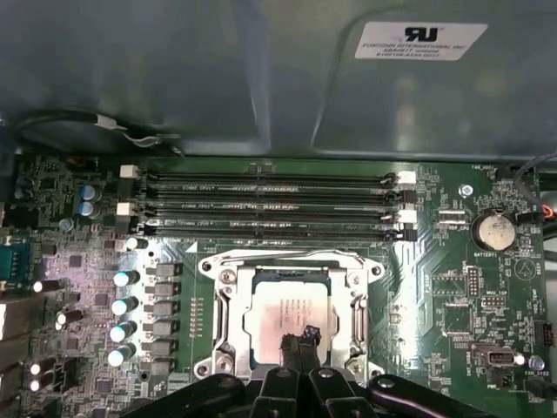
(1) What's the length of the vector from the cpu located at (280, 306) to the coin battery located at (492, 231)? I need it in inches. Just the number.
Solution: 4.9
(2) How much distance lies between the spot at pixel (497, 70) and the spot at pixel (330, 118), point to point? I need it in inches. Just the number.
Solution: 2.5
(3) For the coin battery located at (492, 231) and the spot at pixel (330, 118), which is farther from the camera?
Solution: coin battery located at (492, 231)
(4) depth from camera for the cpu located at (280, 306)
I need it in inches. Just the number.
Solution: 7.3
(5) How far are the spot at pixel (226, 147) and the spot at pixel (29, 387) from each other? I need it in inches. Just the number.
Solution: 6.7
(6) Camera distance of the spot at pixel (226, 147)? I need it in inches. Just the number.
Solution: 7.7
